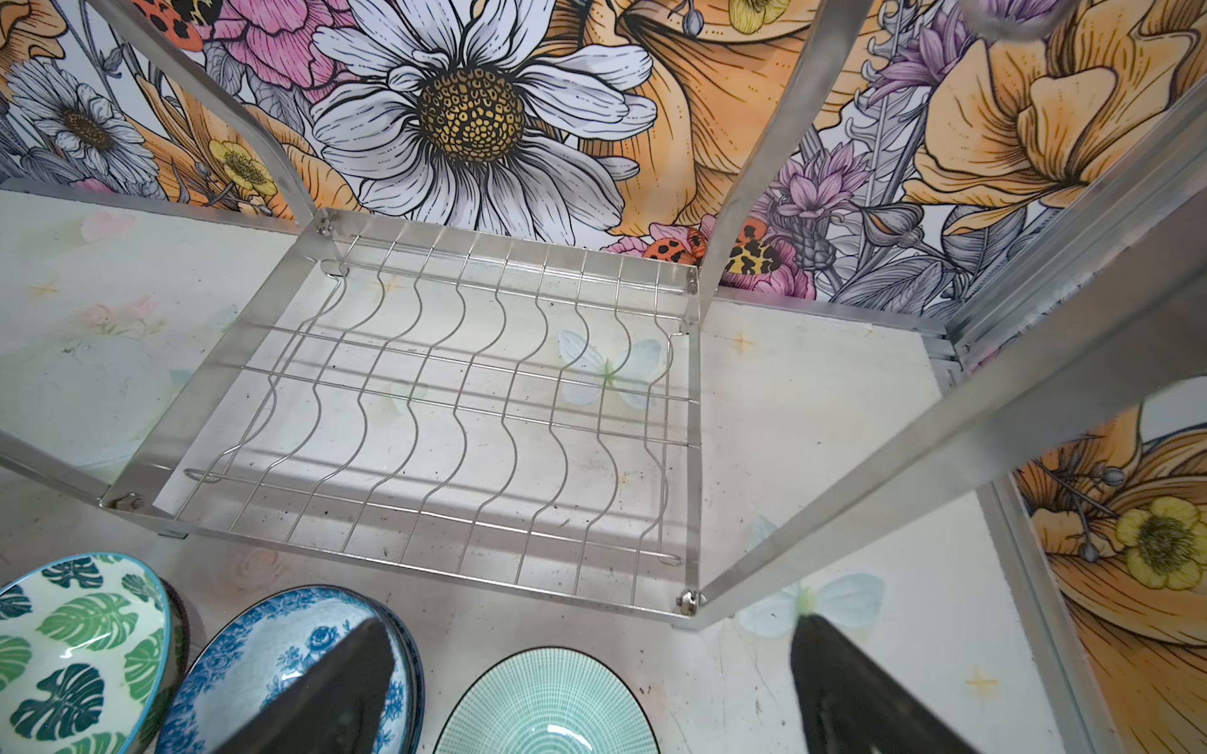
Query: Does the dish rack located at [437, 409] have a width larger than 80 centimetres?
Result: no
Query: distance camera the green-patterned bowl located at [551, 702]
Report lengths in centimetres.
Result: 23.2 centimetres
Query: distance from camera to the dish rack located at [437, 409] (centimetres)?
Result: 37.4 centimetres
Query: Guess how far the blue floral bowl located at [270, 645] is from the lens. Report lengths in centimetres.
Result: 23.5 centimetres
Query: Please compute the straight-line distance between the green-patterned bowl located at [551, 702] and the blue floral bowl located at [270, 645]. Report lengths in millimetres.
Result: 160 millimetres
